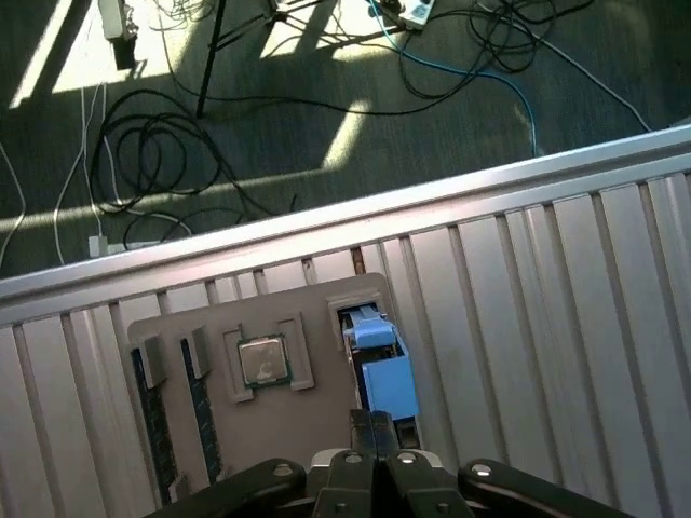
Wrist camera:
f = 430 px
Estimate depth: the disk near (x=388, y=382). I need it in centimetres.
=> 18.6
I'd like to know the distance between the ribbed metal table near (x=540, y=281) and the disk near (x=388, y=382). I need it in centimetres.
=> 21.4
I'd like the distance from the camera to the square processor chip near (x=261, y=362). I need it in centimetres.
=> 32.1
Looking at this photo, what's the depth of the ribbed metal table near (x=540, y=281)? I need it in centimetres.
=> 34.4
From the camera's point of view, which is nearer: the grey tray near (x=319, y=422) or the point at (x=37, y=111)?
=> grey tray near (x=319, y=422)
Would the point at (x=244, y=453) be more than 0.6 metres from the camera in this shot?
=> No
